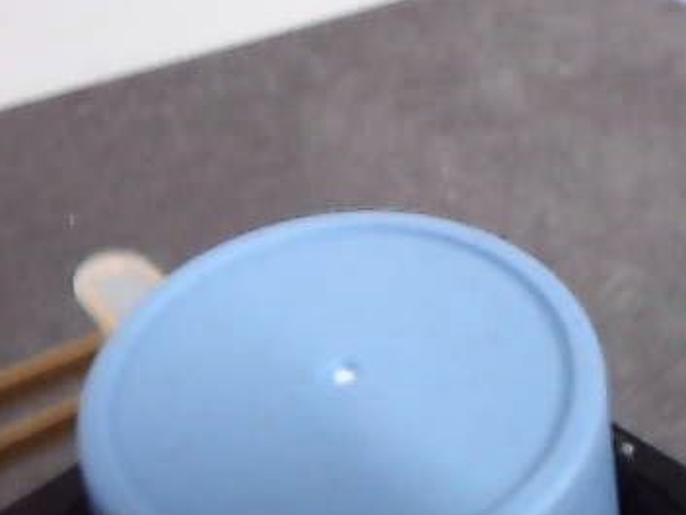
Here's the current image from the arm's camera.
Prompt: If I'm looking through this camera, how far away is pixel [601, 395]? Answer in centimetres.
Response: 8.8

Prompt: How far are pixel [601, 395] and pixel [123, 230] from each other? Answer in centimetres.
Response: 41.8

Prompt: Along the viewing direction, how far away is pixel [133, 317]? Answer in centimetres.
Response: 10.1

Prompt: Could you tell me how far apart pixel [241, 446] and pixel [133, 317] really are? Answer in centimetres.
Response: 2.3

